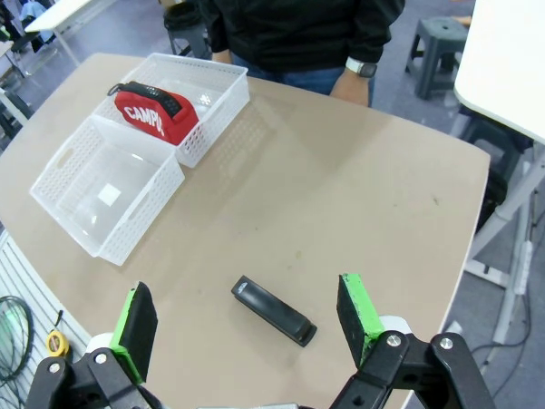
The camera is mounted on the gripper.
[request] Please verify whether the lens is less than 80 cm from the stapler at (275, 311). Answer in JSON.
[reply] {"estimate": true}
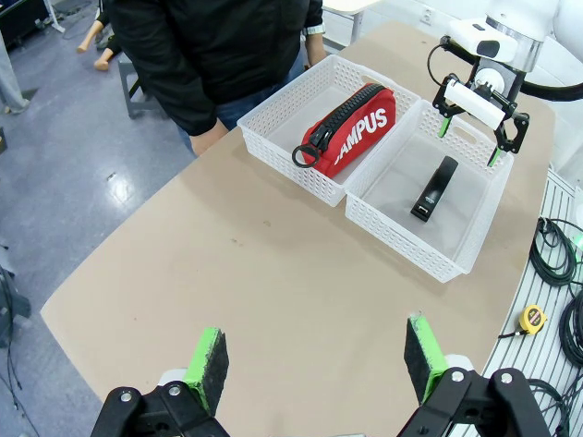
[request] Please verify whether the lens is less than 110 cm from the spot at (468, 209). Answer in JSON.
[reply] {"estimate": true}
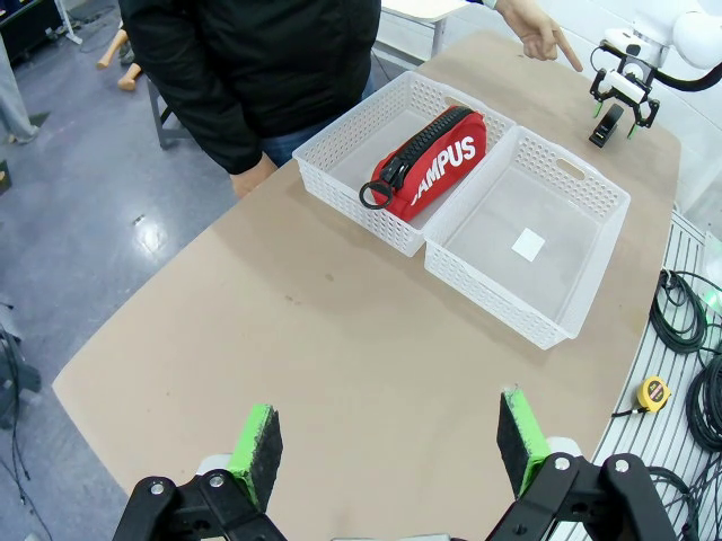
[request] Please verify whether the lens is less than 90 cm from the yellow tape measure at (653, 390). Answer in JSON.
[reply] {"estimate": true}
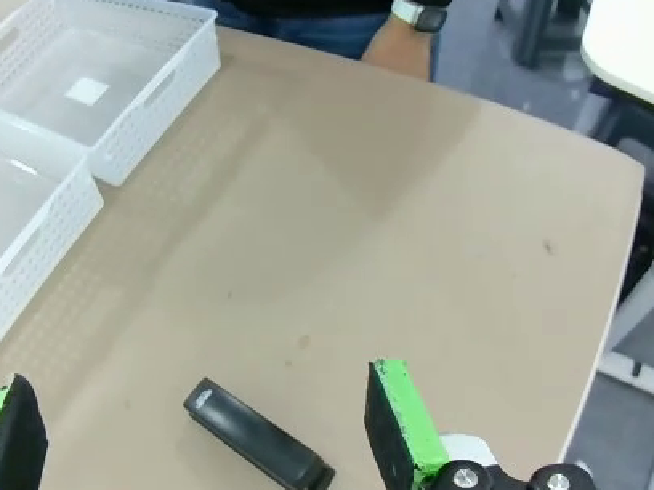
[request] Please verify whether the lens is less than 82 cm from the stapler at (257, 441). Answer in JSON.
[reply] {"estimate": true}
